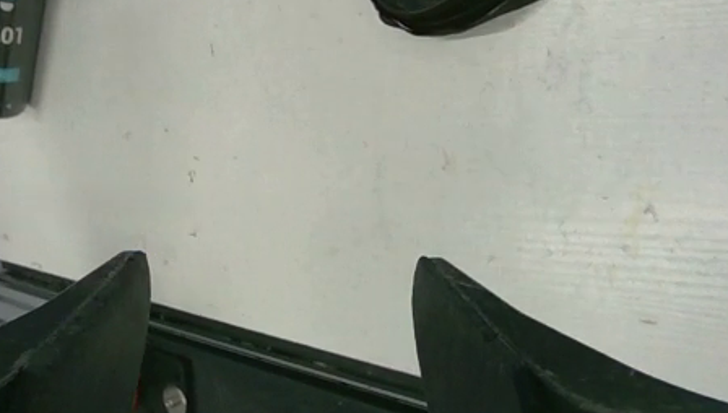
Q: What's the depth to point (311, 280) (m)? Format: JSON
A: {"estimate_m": 0.450}
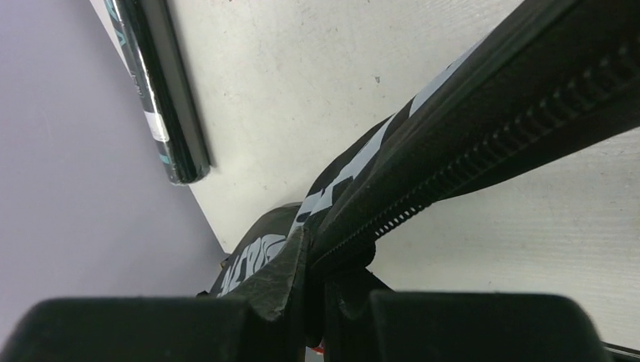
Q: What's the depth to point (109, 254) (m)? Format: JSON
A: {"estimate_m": 0.656}
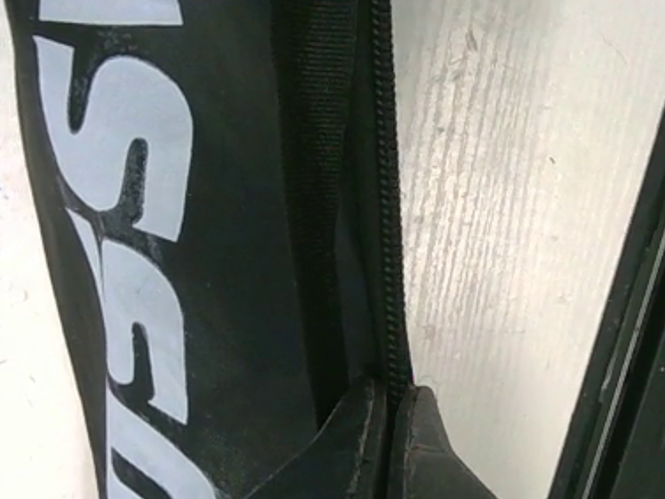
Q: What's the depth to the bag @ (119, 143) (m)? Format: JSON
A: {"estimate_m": 0.180}
